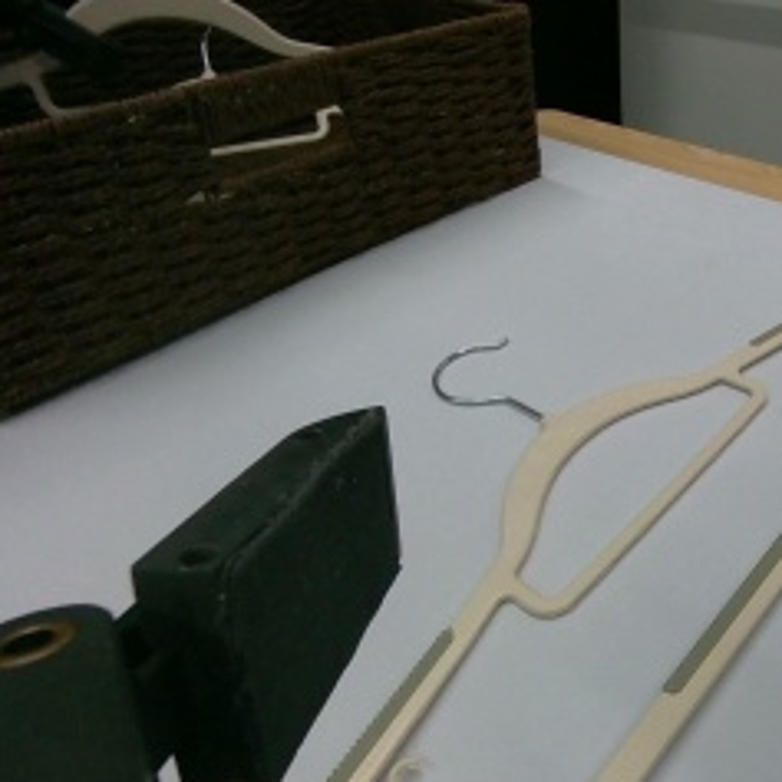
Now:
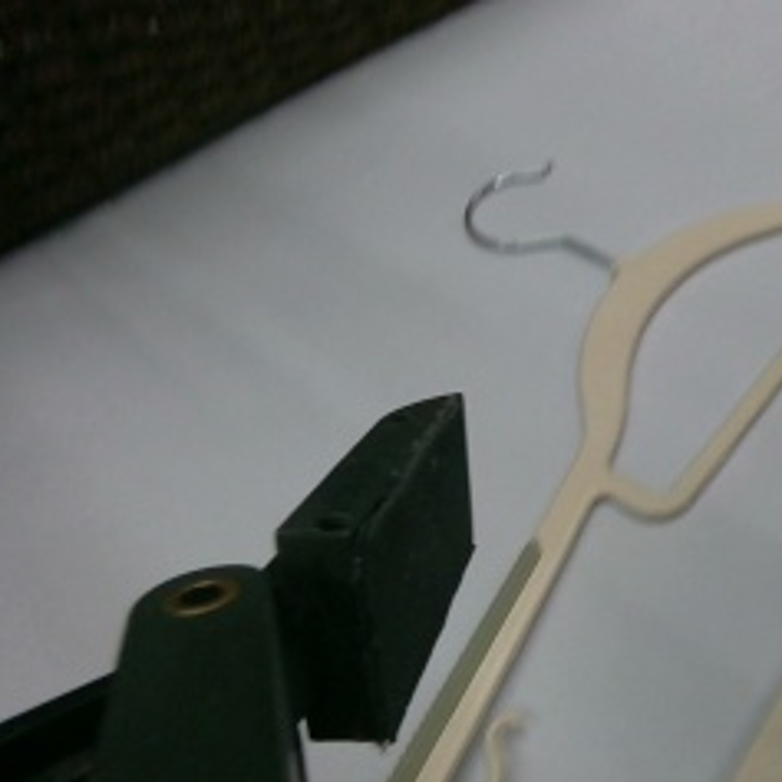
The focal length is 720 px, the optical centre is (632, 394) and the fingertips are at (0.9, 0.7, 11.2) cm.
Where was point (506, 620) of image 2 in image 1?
[418, 688]
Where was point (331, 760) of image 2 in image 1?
out of view
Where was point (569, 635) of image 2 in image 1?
[465, 702]
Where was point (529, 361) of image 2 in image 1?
[465, 492]
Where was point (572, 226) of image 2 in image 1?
[515, 390]
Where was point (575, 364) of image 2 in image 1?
[502, 495]
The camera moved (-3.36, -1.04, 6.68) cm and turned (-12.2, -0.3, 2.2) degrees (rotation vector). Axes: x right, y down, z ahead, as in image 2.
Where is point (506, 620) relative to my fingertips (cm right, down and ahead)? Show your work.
In image 1: (418, 688)
Lens distortion: small
Corrected for the turn = (418, 688) rotated by (12.2, 0.3, -2.2) degrees = (443, 528)
Disparity in y = 528 - 620 = -92 px
Pixels from centre = 528 - 394 = 134 px
Depth = (focal length * move down - pixels from centre * move ahead) / disparity = (720 * (-1.04) - 134 * 6.68) / (-92) = (-748.8 - 895.12) / (-92) = -1643.92 / (-92) = 17.9 cm
Right of the camera = (x - centre x) * depth / focal length = (506 - 632) * 17.9 / 720 = -3.1 cm
Down from the camera = (y - centre y) * depth / focal length = (620 - 394) * 17.9 / 720 = 5.6 cm
Offset = (right, down, depth) - fingertips = (-3.1, 5.6, 17.9) - (0.9, 0.7, 11.2) = (-4.0, 4.9, 6.7) cm
Between the fingers? no
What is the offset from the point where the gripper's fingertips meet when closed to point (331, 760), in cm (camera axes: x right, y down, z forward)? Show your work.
In image 1: out of view, so can't triangulate
Estimated depth ~ 16.5 cm
Right of the camera ~ -7.0 cm
Down from the camera ~ 8.5 cm
Offset = (right, down, depth) - fingertips = (-7.0, 8.5, 16.5) - (0.9, 0.7, 11.2) = (-7.9, 7.8, 5.3) cm
Between the fingers? no
